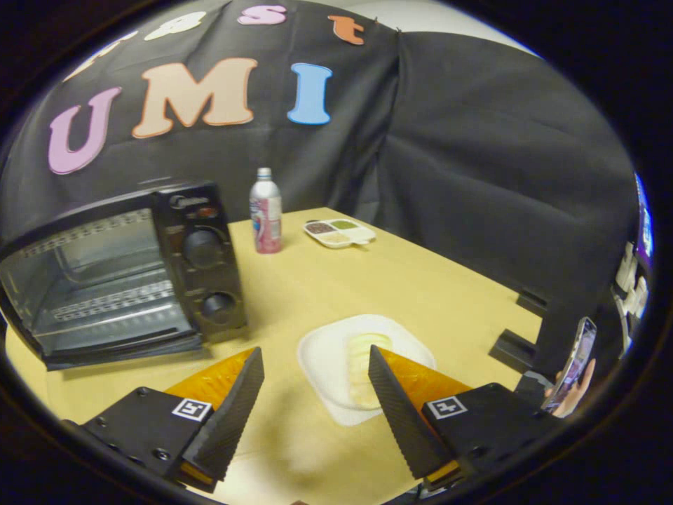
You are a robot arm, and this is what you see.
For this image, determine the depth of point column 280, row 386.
20.1 cm from the camera.
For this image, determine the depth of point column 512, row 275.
63.3 cm from the camera.
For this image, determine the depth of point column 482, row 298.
34.3 cm from the camera.
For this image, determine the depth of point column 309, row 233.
59.4 cm from the camera.
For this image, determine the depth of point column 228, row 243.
19.3 cm from the camera.
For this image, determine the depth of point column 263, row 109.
56.0 cm from the camera.
